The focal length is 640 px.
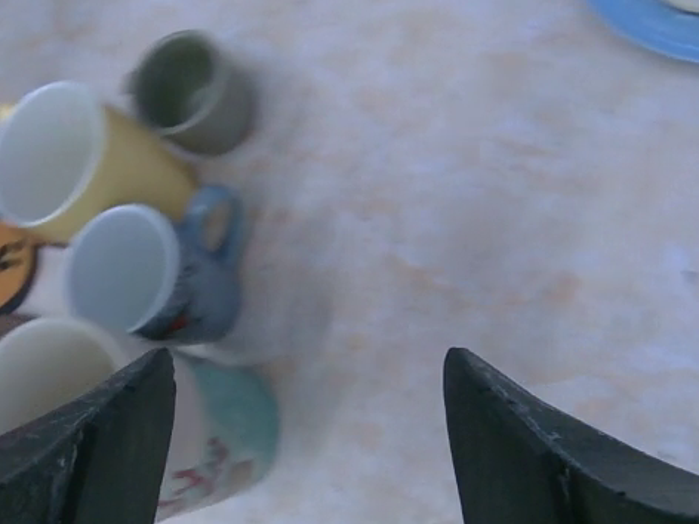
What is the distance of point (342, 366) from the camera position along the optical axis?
35.2 cm

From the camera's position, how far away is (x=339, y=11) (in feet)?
1.34

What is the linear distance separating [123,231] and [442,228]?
0.17m

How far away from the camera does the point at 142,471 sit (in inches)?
4.59

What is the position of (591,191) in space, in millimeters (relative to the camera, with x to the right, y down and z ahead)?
(122, -35, 327)

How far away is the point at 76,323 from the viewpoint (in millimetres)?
250

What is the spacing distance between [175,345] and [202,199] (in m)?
0.08

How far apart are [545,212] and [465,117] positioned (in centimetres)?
7.1

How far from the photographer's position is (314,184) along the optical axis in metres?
0.39

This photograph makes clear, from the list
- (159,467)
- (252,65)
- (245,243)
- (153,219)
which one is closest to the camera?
(159,467)

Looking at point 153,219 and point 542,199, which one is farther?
point 542,199

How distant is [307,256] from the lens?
375mm

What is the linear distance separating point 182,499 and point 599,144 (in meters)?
0.26

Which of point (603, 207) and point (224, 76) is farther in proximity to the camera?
point (224, 76)

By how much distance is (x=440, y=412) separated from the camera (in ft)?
1.08

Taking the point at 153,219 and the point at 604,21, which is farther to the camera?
the point at 604,21

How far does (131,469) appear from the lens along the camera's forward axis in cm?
11.0

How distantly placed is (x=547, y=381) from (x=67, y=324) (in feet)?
0.72

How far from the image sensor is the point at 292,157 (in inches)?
15.52

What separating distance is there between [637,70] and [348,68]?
162mm

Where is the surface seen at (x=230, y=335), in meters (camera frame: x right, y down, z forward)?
(-0.072, 0.044, 0.381)

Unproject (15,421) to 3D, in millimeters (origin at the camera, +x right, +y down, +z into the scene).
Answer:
(-141, 67, 262)

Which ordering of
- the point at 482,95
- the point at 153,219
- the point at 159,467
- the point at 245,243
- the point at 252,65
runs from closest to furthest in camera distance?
the point at 159,467
the point at 153,219
the point at 482,95
the point at 245,243
the point at 252,65
